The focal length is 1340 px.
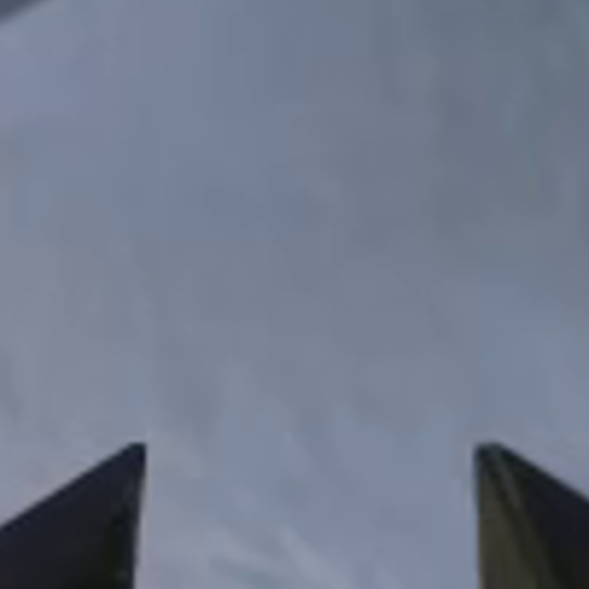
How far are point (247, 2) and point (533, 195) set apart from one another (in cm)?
7.5

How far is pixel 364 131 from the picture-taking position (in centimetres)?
25.3

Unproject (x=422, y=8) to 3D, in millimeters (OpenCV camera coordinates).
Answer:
(23, -50, 232)

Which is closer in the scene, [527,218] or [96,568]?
[96,568]

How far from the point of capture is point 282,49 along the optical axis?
0.860 ft

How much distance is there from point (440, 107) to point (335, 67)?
0.086ft

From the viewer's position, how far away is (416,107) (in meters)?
0.241

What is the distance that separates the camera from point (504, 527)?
0.179m

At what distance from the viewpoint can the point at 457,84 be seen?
233mm

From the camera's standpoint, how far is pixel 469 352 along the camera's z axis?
9.83 inches

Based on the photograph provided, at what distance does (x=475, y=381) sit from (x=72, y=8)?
5.25 inches

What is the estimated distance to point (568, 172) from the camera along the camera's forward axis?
221 mm

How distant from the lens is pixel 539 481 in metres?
0.181

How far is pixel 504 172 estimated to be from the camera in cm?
23.2

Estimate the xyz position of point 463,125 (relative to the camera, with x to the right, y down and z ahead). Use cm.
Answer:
(3.0, -3.0, 23.5)

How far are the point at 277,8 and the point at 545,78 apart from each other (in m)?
0.064

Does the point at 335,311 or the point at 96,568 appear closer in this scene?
the point at 96,568

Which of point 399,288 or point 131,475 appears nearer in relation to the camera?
point 131,475

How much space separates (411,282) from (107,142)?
94mm

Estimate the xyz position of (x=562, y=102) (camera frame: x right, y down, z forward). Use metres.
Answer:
(0.044, -0.032, 0.218)

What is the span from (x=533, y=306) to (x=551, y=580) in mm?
84
